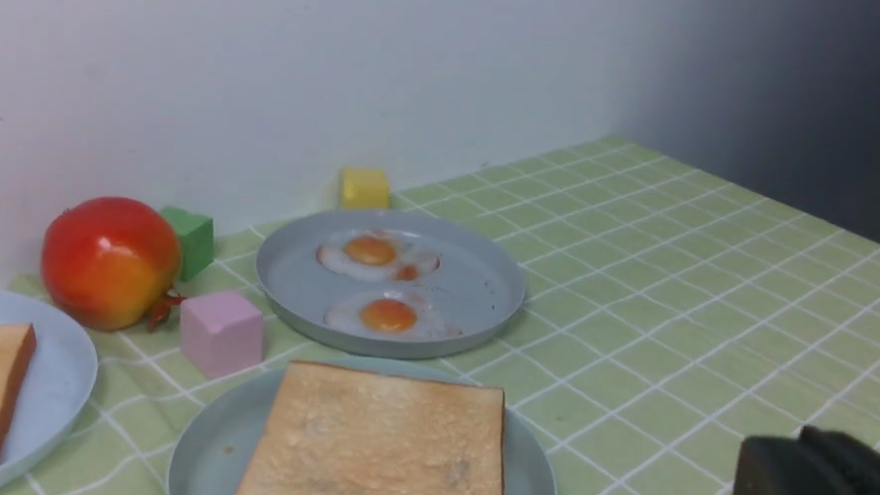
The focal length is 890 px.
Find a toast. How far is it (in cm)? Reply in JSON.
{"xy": [376, 468], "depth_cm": 39.8}
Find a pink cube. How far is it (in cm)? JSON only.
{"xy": [221, 320], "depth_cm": 50.3}
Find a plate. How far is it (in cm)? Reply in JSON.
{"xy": [218, 442], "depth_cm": 45.7}
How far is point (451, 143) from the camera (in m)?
0.81
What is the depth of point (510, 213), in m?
0.79
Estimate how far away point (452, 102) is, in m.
0.79
